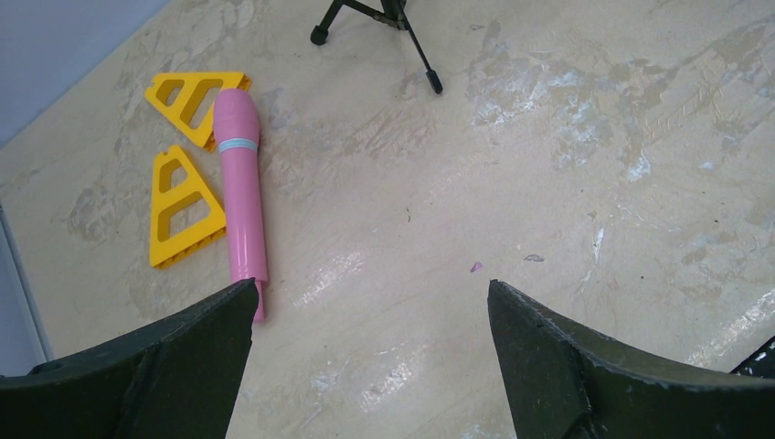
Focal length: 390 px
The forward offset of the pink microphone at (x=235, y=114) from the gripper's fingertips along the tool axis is 0.257 m.
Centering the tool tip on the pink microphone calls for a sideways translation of 0.148 m left.
